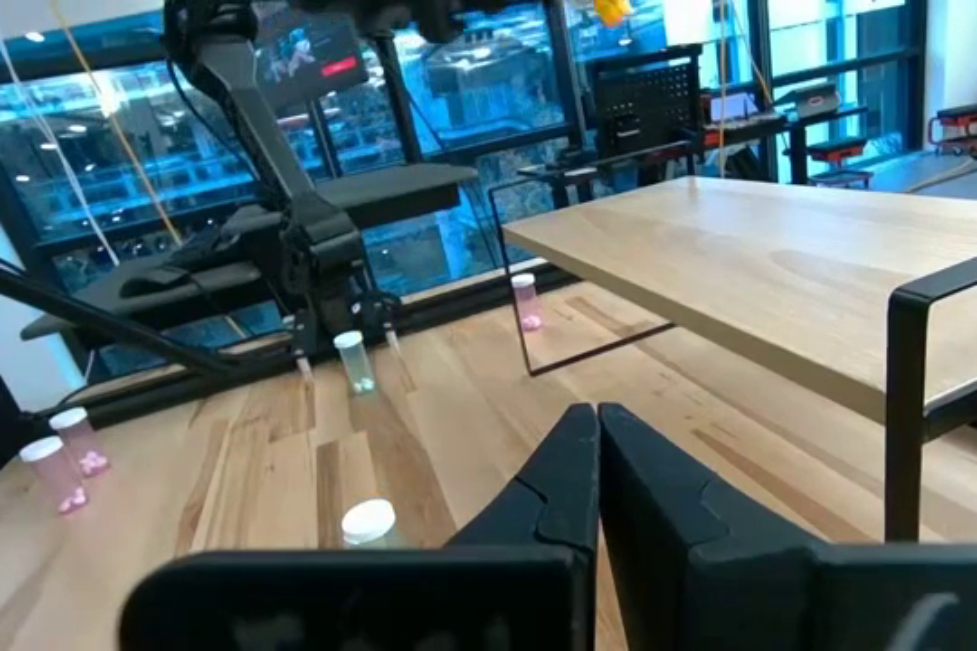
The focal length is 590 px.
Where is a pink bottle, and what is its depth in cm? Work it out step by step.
Position in the image: (47, 458)
Opposite edges: (37, 442), (72, 511)
Apparent size = sqrt((72 - 37)**2 + (511 - 442)**2) = 77 px
Actual size ~ 6.5 cm
Depth = focal length * actual size / apparent size = 590 * 6.5 / 77 = 49.8 cm
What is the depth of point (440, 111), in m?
3.311
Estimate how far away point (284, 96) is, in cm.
106.9
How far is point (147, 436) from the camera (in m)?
0.594
